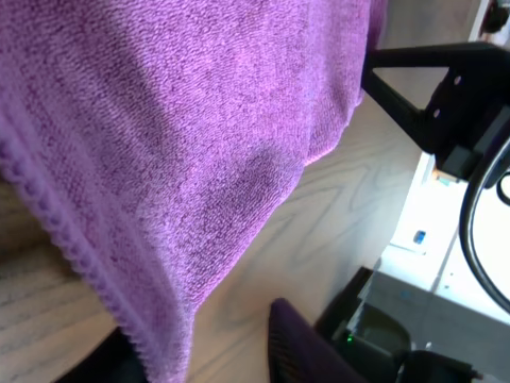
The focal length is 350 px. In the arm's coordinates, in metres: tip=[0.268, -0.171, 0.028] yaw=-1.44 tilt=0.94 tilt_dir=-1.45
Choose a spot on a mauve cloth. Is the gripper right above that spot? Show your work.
Mauve cloth: pixel (153, 110)
Spot straight below the gripper: (113, 258)
Offset right in the image ~ 0.017 m
Offset up in the image ~ 0.048 m
Image right, in the arm's axes = (cos(yaw), sin(yaw)) = (cos(-1.44), sin(-1.44)) = (0.130, -0.991)
Image up, in the arm's axes = (-sin(yaw), cos(yaw)) = (0.991, 0.130)
Move = offset right * image right + offset up * image up = 0.017 * (0.130, -0.991) + 0.048 * (0.991, 0.130) = (0.050, -0.011) m
New position = tip + move = (0.268, -0.171) + (0.050, -0.011) = (0.318, -0.182) m
Length of the move = sqrt(0.050**2 + (-0.011)**2) = 0.051 m
Lined up (within 0.02 m)? 0.051 >= 0.02, so no
